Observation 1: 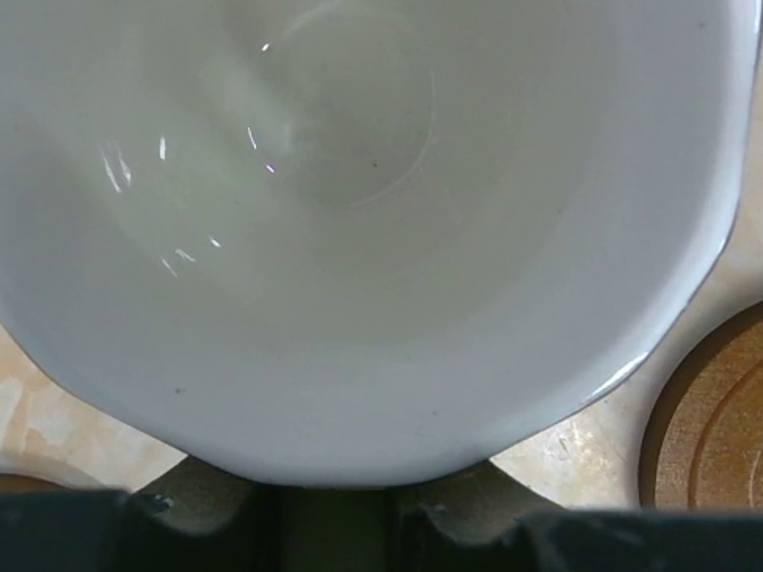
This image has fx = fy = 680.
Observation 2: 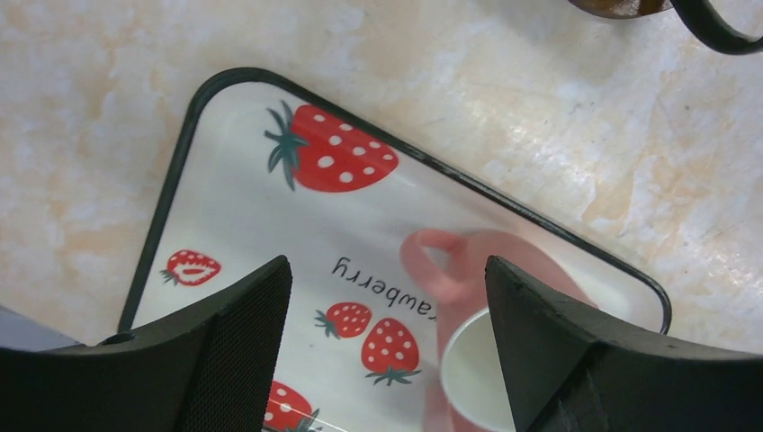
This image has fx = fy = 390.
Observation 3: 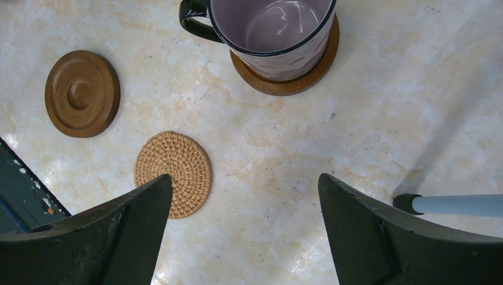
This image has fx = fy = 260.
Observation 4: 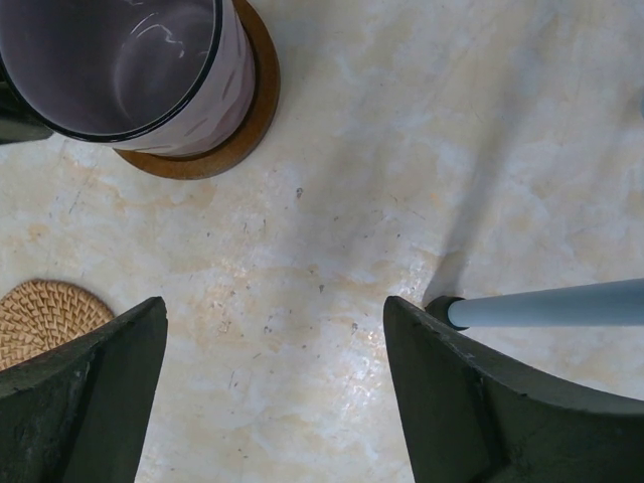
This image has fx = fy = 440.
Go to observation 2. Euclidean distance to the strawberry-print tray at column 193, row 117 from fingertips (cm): 17.2
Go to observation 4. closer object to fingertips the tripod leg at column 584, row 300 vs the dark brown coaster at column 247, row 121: tripod leg
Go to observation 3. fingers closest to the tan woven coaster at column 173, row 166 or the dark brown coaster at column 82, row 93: tan woven coaster
